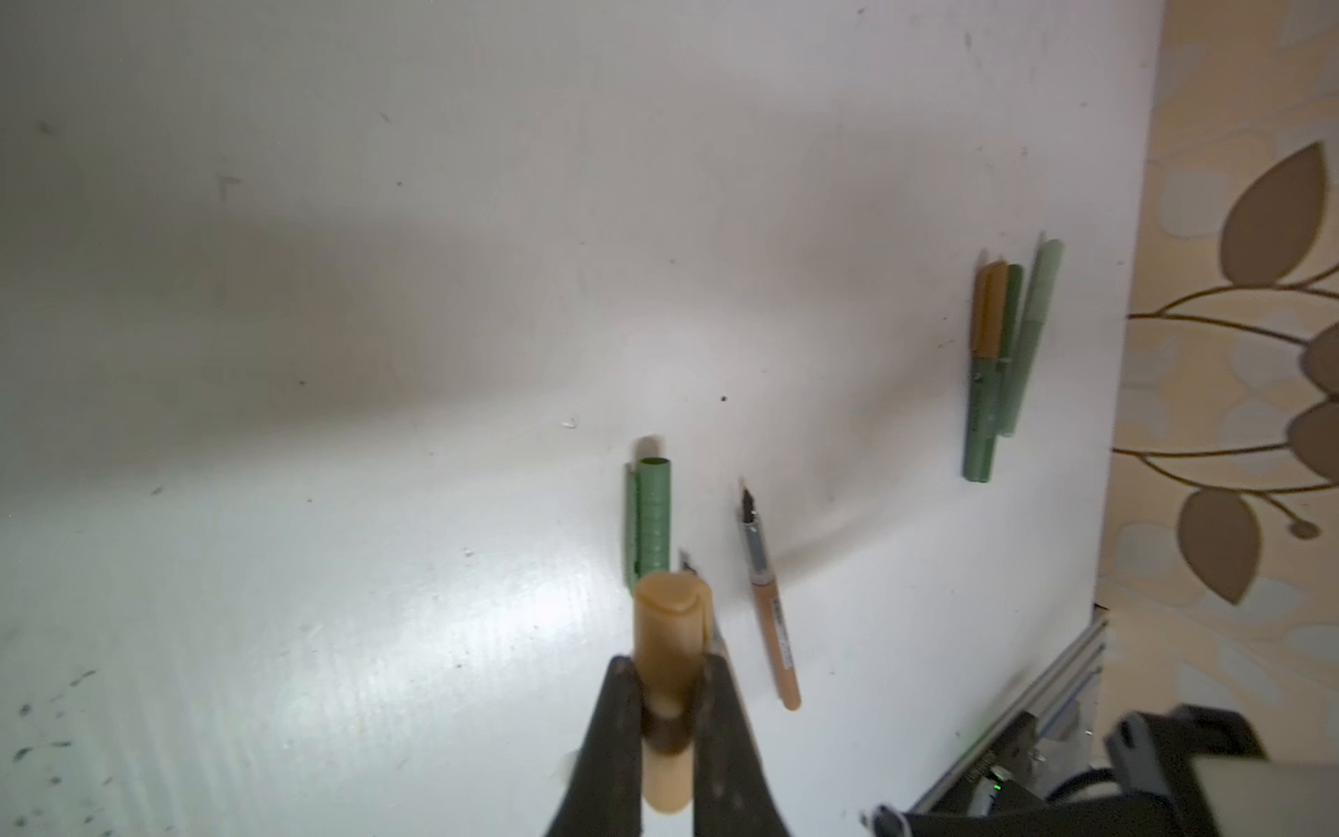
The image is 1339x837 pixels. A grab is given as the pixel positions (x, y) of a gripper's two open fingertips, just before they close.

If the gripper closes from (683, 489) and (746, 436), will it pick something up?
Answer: No

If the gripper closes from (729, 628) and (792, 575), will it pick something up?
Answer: Yes

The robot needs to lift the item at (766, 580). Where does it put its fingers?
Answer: [[739, 626], [786, 587]]

